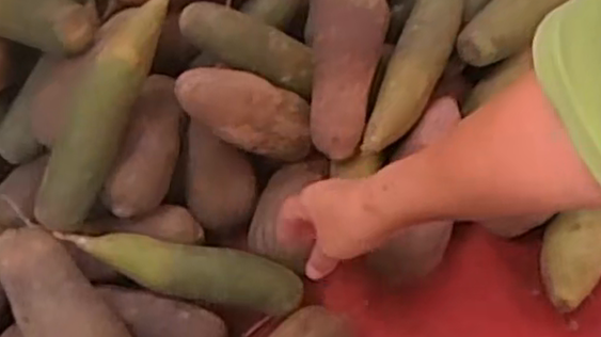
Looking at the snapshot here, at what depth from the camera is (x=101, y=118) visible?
0.652 meters

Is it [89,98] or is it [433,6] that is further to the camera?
[433,6]

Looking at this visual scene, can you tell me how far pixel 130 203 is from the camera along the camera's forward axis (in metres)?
0.683

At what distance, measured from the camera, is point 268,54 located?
2.391 feet

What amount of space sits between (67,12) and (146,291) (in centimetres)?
27.0

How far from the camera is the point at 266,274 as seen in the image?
0.687 m

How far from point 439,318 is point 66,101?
41.4 centimetres

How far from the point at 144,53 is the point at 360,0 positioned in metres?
0.221

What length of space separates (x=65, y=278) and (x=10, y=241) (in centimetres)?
6.7

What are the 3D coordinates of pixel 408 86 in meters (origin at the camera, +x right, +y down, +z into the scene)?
(0.108, -0.082, 0.743)

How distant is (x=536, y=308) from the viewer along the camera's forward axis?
763 mm

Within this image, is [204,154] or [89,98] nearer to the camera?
[89,98]

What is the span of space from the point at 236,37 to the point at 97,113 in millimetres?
154

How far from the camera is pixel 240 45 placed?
71.3 centimetres

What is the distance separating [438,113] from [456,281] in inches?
6.71

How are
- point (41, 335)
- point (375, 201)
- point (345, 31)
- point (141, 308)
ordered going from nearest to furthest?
point (375, 201) → point (41, 335) → point (141, 308) → point (345, 31)

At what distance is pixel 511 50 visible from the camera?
753 mm

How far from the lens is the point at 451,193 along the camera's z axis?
0.470 m

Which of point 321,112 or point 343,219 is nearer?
point 343,219

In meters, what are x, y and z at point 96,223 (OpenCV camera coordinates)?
(-0.195, 0.052, 0.698)

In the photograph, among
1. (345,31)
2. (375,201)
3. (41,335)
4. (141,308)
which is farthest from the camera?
(345,31)

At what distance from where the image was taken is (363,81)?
0.729 metres

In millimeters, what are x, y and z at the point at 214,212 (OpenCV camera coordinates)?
(-89, 45, 759)
